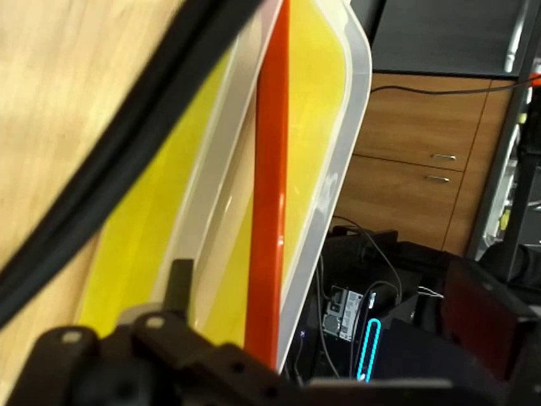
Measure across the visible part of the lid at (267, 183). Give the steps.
True span ≈ 1.3 cm
Edge pixels: (253, 183), (286, 184)
Span in pixels = √((286 − 253)² + (184 − 183)²) = 33 px
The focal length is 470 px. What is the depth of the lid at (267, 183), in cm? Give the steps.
Depth = focal length × true span / span in pixels = 470 × 1.3 / 33 = 18.5 cm
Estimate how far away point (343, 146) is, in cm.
29.0
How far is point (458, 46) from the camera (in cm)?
236.0
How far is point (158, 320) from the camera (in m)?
0.11
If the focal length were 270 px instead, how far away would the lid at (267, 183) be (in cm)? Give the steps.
Depth = focal length × true span / span in pixels = 270 × 1.3 / 33 = 10.6 cm
